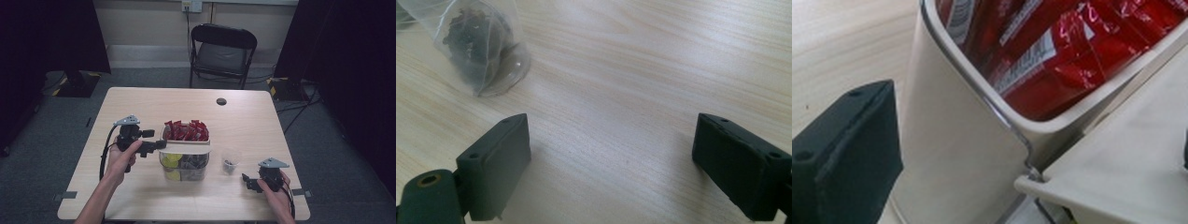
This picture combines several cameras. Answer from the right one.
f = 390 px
Measured in 3D, the distance from the spot at pixel column 848, row 53 to the white holder at column 955, row 131 is 7 in.
In camera coordinates, the red sachets at column 1074, row 13 have a depth of 5 in.
Between the spot at pixel column 918, row 196 and the white holder at column 955, row 131, the one lying at greater depth is the spot at pixel column 918, row 196.
Weighing the spot at pixel column 853, row 169 against the spot at pixel column 1022, row 27 for camera distance, the nearer is the spot at pixel column 853, row 169.
The spot at pixel column 848, row 53 is at a depth of 11 in.
By my estimate, the spot at pixel column 1133, row 42 is 5 in from the camera.
